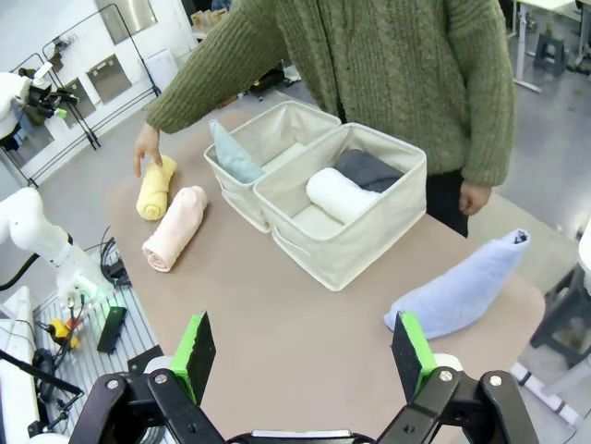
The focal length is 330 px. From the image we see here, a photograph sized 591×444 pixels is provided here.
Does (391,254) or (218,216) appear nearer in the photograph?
(391,254)

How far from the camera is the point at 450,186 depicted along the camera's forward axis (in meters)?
0.734

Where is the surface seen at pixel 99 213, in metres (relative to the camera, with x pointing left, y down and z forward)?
(1.750, -0.147, 2.636)

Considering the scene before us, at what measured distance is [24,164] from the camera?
324.6 cm

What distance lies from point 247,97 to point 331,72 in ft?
9.349

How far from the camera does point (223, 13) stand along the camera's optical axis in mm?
2805

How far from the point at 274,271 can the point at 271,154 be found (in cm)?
36.9

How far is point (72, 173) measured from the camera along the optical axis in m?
3.383

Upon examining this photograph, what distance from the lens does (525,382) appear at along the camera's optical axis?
3.575 ft

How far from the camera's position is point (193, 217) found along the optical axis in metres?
0.781

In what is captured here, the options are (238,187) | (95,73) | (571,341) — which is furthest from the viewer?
(95,73)

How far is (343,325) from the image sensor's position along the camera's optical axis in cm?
56.9

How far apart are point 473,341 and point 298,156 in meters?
0.484

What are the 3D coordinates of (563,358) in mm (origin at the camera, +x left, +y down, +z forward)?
(-1233, 591, 1102)

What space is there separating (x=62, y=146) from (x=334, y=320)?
4.451 meters

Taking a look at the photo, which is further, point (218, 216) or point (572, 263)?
point (572, 263)

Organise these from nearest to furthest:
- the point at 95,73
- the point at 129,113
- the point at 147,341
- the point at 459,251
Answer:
the point at 459,251, the point at 147,341, the point at 95,73, the point at 129,113

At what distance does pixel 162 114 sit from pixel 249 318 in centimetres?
52.8

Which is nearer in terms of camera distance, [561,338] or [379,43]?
[379,43]

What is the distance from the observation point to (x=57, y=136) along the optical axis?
3410mm

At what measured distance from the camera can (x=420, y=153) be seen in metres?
0.594

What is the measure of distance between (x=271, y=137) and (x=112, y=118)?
395.6 centimetres

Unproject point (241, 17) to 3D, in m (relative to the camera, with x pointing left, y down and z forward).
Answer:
(0.119, -0.466, 0.627)
